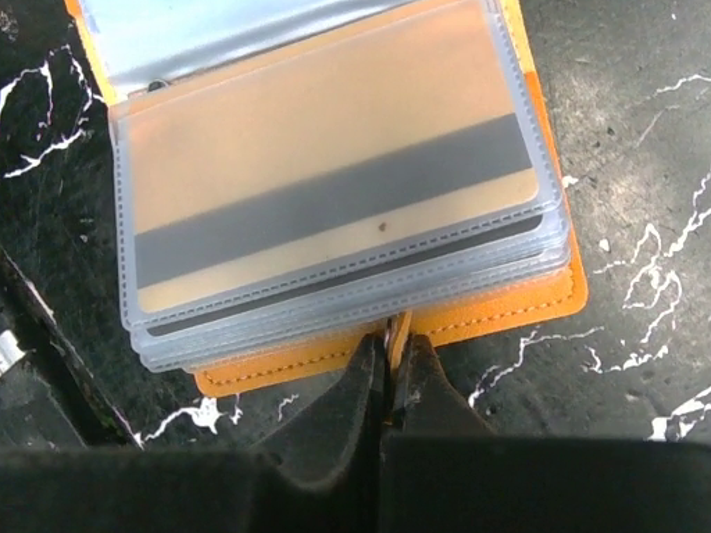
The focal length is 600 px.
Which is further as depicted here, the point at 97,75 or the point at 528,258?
the point at 97,75

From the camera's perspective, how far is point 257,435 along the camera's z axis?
0.17 meters

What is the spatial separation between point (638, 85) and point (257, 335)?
0.10 meters

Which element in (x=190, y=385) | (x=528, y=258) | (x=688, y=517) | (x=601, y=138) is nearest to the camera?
(x=688, y=517)

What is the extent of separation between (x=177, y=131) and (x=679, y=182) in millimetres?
117

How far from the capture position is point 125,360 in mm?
174

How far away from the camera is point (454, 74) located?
0.12m

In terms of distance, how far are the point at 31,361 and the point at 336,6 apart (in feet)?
0.43

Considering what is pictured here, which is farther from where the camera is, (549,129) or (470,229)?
(549,129)

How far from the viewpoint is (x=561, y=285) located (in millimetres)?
140

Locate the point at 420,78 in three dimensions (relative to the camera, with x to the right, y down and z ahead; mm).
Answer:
(14, -39, 125)

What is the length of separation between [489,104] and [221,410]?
0.11m

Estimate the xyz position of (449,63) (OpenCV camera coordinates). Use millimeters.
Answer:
(20, -42, 124)

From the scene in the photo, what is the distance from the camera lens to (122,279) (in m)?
0.13

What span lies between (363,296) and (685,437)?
0.10 m

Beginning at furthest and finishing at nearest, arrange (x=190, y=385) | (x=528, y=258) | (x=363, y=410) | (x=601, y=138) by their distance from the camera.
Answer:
(x=190, y=385) → (x=601, y=138) → (x=528, y=258) → (x=363, y=410)

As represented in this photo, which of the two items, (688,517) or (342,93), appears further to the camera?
(342,93)

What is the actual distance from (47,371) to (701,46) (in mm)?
193

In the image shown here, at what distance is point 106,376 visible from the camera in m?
0.18

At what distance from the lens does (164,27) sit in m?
0.14

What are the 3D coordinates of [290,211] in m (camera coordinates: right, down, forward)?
(-0.013, -0.011, 0.126)

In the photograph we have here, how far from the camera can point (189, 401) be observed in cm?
17.2

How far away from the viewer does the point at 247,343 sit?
0.13m
